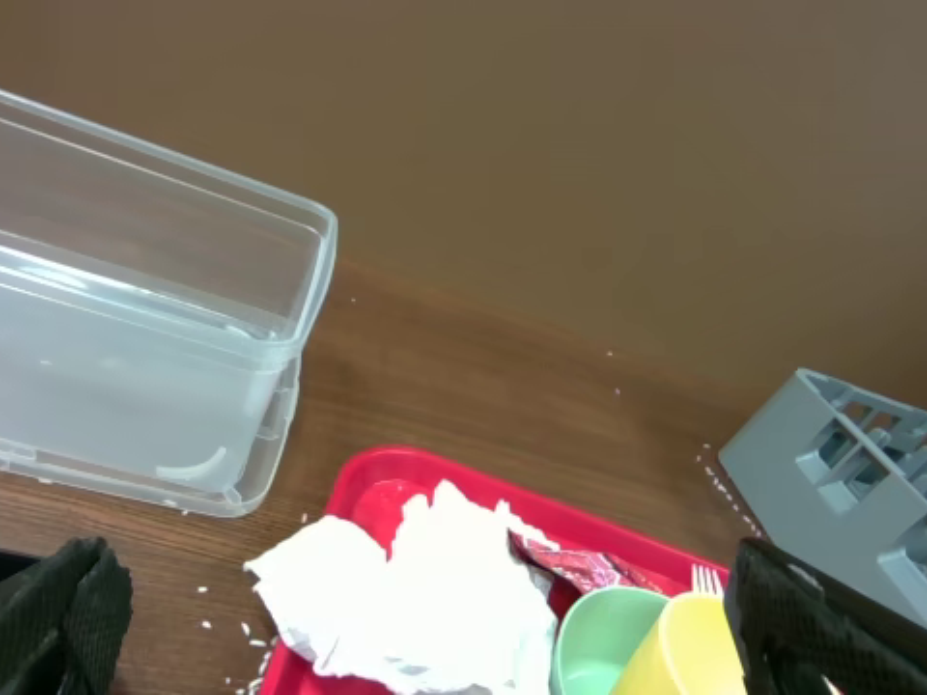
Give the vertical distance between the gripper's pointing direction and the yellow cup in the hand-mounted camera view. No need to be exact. 135mm down
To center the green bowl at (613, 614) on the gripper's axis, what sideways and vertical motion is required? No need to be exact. 89mm to the right and 172mm down
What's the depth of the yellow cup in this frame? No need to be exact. ~232mm
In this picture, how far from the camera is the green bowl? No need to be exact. ~297mm
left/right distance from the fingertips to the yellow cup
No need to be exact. 88mm to the right
